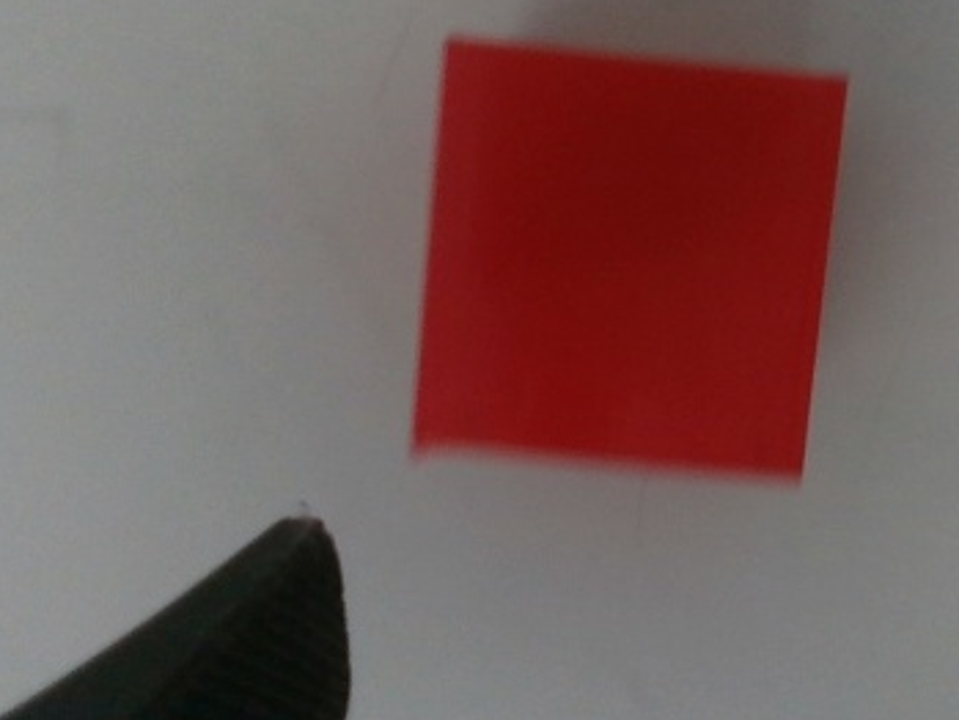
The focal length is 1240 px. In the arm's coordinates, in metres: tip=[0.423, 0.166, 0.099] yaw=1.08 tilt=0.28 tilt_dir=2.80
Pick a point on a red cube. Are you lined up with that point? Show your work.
Red cube: pixel (625, 251)
Where the gripper would land: (713, 441)
Offset right in the picture ≈ -0.011 m
Offset up in the picture ≈ 0.034 m
Picture right, in the arm's axes = (cos(yaw), sin(yaw)) = (cos(1.08), sin(1.08)) = (0.471, 0.882)
Picture up, in the arm's axes = (-sin(yaw), cos(yaw)) = (-0.882, 0.471)
Move = offset right × picture right + offset up × picture up = -0.011 × (0.471, 0.882) + 0.034 × (-0.882, 0.471) = (-0.035, 0.006) m
New position = tip + move = (0.423, 0.166) + (-0.035, 0.006) = (0.388, 0.172) m
Distance to move = √((-0.035)² + 0.006²) = 0.036 m
Lined up (within 0.02 m)? 0.036 ≥ 0.02, so no
